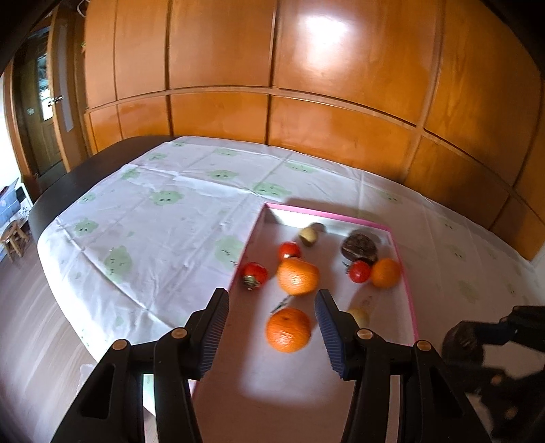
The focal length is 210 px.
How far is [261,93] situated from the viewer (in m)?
0.455

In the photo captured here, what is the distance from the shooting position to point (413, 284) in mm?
234

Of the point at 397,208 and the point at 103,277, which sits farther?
the point at 397,208

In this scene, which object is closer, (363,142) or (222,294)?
(222,294)

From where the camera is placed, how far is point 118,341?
62mm

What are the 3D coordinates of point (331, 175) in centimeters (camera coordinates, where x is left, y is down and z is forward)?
(-13.1, -13.3, 42.3)

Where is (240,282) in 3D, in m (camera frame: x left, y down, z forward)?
(0.030, 0.045, 0.204)

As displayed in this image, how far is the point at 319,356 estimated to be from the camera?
0.166m

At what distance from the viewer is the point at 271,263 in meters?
0.241

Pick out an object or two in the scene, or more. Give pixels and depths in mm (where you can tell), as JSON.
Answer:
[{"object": "door", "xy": [44, 112]}, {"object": "small stool", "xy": [13, 238]}, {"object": "dark brown fruit", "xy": [359, 247], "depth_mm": 236}, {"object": "pink-rimmed tray", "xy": [408, 308], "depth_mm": 178}, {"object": "white tablecloth", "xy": [163, 224], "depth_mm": 282}]

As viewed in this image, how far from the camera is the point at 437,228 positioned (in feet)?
1.108

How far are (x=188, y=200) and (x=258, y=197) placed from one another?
11.7cm

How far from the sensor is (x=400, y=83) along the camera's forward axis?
0.306 meters

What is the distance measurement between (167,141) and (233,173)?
1.144 ft

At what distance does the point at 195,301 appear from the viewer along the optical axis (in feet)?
0.659

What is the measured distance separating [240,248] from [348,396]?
8.15 inches

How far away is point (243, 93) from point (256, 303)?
0.531 m
